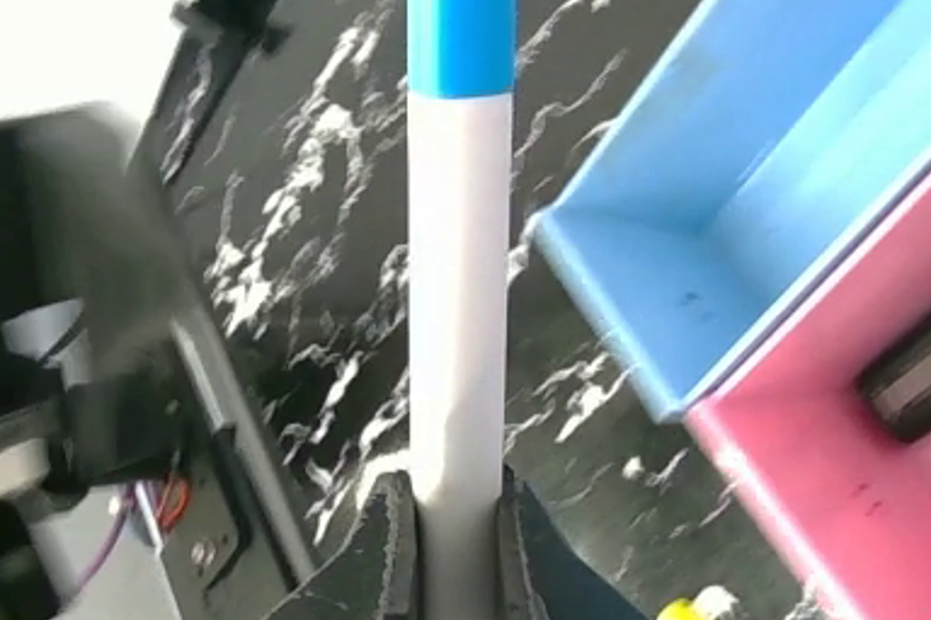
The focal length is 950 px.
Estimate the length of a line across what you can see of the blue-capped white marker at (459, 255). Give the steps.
Real span ≈ 1.1 cm
Edge pixels: (410, 255), (505, 255)
Span in the image = 505 − 410 = 95 px
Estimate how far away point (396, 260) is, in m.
0.44
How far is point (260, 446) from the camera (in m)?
0.54
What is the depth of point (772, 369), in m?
0.24
